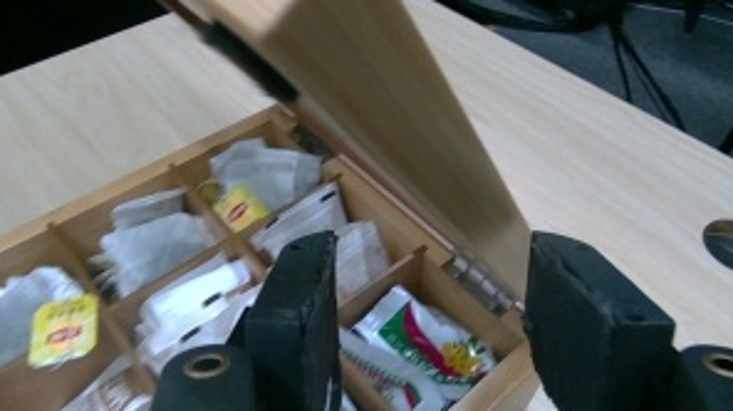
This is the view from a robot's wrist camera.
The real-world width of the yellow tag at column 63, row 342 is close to 2.8 centimeters.
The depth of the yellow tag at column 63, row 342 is 23.7 centimeters.
